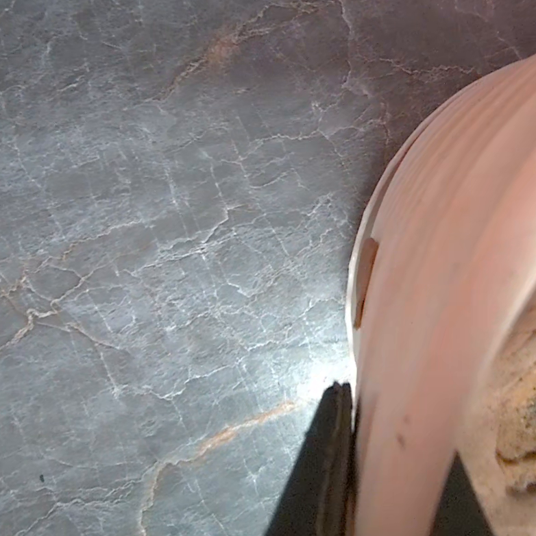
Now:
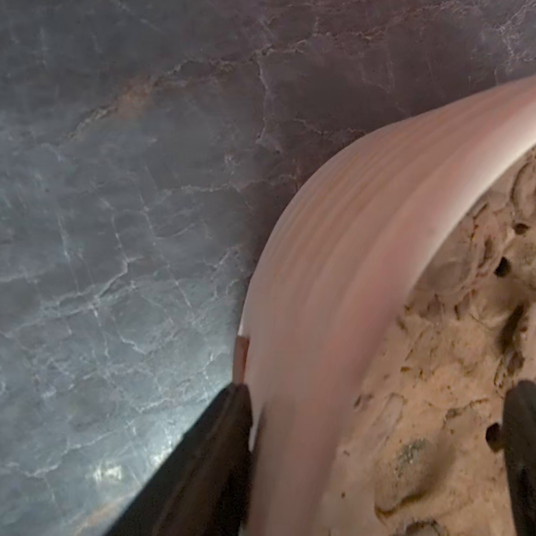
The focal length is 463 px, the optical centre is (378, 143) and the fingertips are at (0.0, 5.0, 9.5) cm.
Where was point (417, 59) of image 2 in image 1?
out of view
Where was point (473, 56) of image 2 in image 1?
out of view
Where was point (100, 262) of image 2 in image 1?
[204, 209]
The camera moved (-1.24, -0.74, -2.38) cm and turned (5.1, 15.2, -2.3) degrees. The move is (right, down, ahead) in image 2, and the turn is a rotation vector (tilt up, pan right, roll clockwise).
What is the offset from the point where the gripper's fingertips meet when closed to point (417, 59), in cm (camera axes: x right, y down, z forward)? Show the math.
Same point in image 1: out of view, so can't triangulate
Depth by eye ~ 26.5 cm
Right of the camera ~ 2.3 cm
Down from the camera ~ -4.5 cm
From the fingertips = (right, down, depth) - fingertips = (2.3, -4.5, 26.5) - (0.0, 5.0, 9.5) = (2.3, -9.5, 17.0) cm
Between the fingers? no
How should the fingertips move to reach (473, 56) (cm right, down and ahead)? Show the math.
Same point in image 1: out of view, so can't triangulate
Depth by eye ~ 27.6 cm
Right of the camera ~ 5.7 cm
Down from the camera ~ -4.9 cm
From the fingertips = (right, down, depth) - fingertips = (5.7, -4.9, 27.6) - (0.0, 5.0, 9.5) = (5.7, -9.9, 18.1) cm
Between the fingers? no
